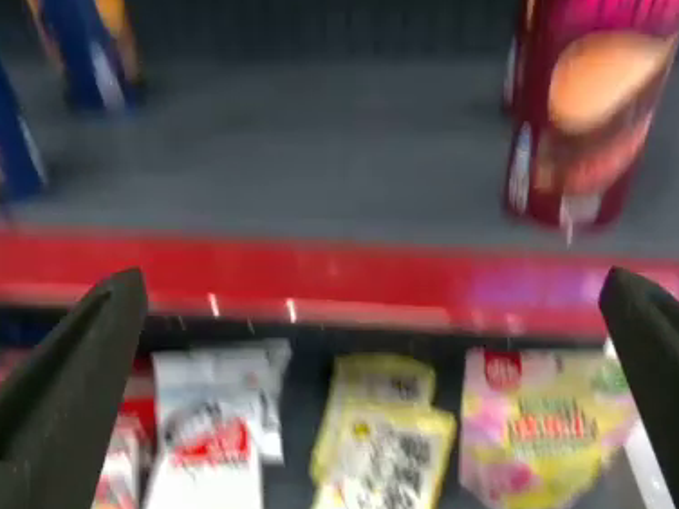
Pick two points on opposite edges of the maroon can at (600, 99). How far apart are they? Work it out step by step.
Real size ≈ 6.5 cm
Edge pixels: (514, 77), (652, 112)
Size in pixels = √((652 − 514)² + (112 − 77)²) = 142 px
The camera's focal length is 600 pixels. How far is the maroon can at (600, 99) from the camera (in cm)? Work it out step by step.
Distance = focal length × real size ÷ size in pixels = 600 × 6.5 ÷ 142 = 27.5 cm
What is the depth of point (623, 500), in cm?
114.7
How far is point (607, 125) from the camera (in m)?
0.27
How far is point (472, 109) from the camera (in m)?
0.45
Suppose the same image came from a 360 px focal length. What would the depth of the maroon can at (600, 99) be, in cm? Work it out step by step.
Distance = focal length × real size ÷ size in pixels = 360 × 6.5 ÷ 142 = 16.5 cm
